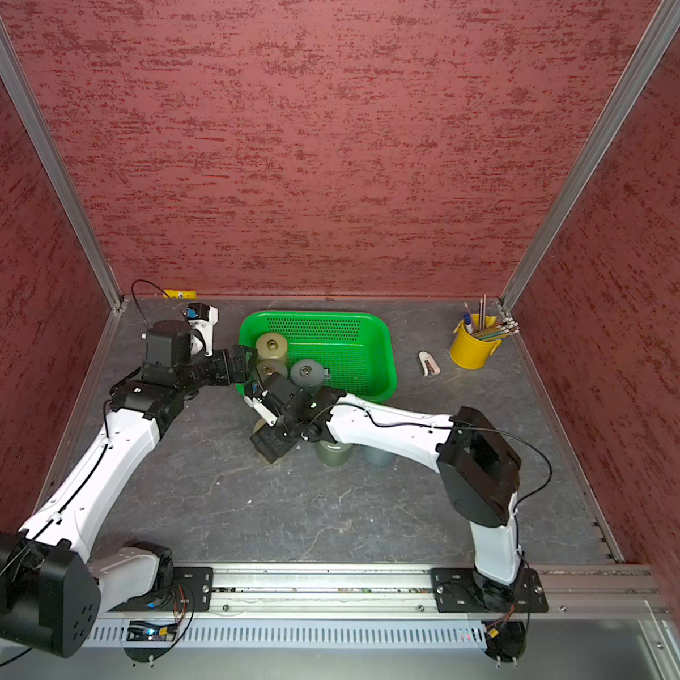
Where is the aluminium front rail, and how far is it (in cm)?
(324, 593), 76.8 cm
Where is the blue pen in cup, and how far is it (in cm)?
(467, 319), 103.2 cm
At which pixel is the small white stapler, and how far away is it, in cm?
(425, 358), 107.2 cm
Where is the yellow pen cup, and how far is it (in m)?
(473, 349), 1.031 m
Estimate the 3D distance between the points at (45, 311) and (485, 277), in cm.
117.3
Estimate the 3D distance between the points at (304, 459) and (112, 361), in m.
0.58
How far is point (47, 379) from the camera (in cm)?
93.0
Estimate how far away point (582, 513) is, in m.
0.85
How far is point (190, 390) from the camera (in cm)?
66.4
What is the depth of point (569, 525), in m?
0.84
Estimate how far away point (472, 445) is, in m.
0.56
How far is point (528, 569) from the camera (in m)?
0.78
